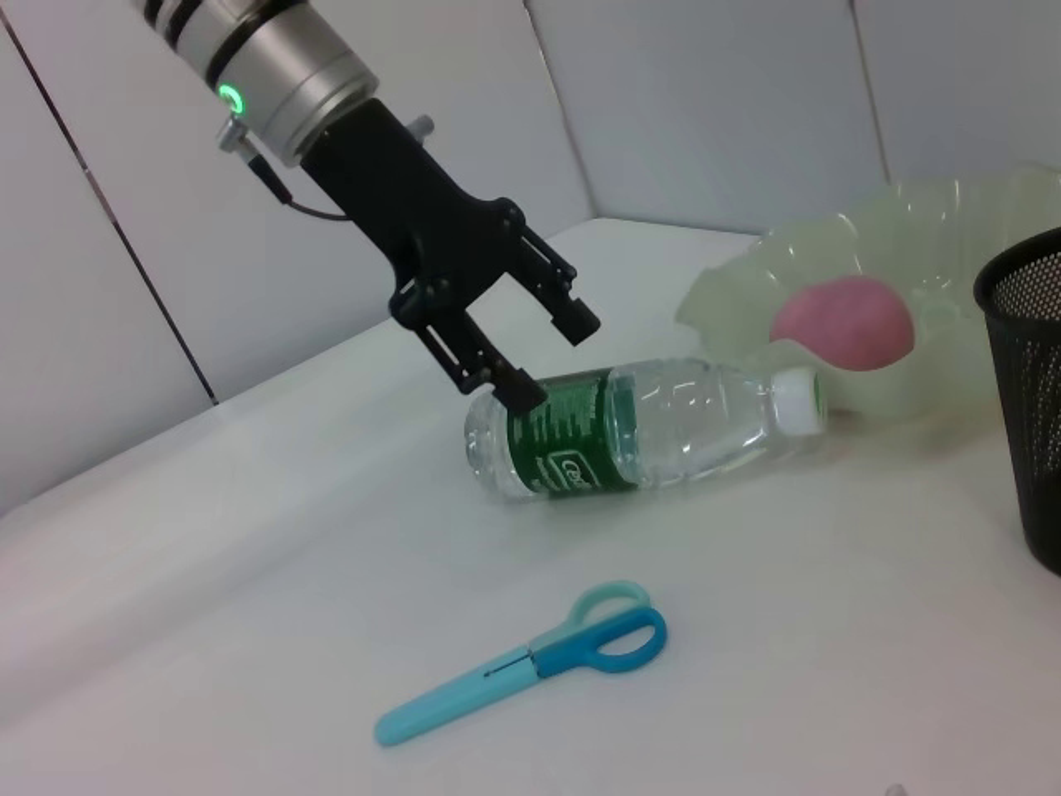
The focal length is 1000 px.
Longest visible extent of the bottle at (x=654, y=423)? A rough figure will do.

7 inches

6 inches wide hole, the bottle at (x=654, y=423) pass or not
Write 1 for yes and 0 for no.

1

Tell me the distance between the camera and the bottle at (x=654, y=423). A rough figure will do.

18 inches

